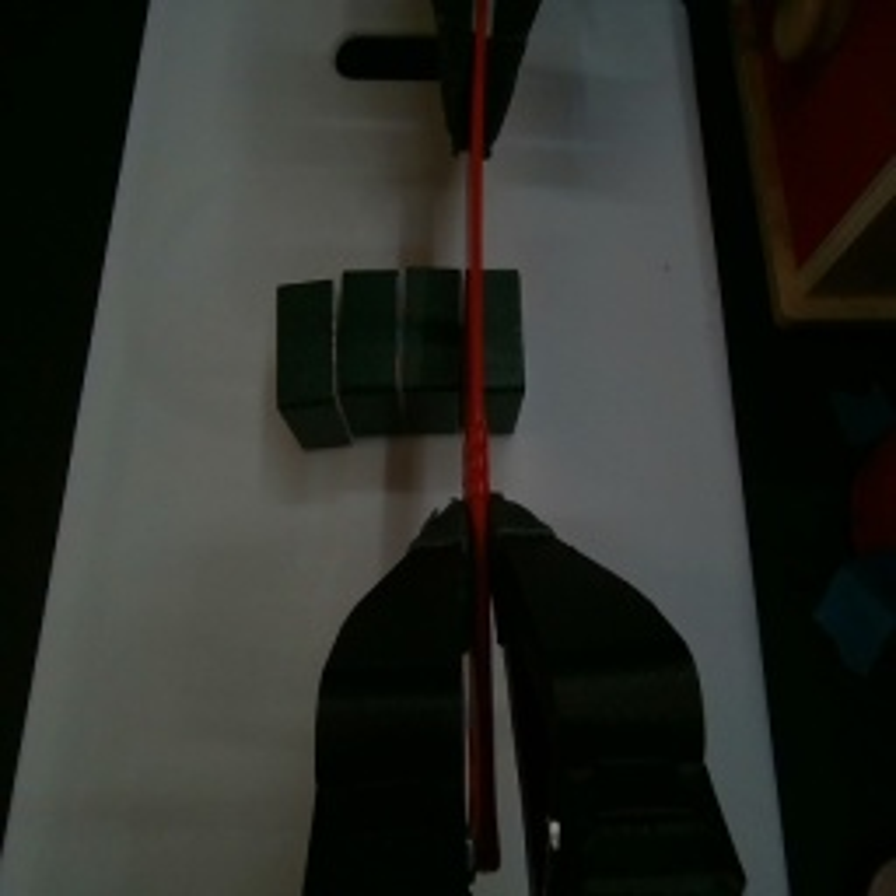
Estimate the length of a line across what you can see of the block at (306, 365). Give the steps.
Real span: about 1.8 cm
Endpoints: (277, 369), (329, 363)
Apparent span = sqrt((329 - 277)^2 + (369 - 363)^2) = 52 px
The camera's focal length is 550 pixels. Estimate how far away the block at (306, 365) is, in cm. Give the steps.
Distance = focal length * real span / apparent span = 550 * 1.8 / 52 = 19.0 cm
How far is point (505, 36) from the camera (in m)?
0.170
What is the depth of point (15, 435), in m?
0.224
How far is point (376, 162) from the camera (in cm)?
25.8
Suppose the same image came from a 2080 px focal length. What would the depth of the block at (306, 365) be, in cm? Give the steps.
Distance = focal length * real span / apparent span = 2080 * 1.8 / 52 = 72.0 cm
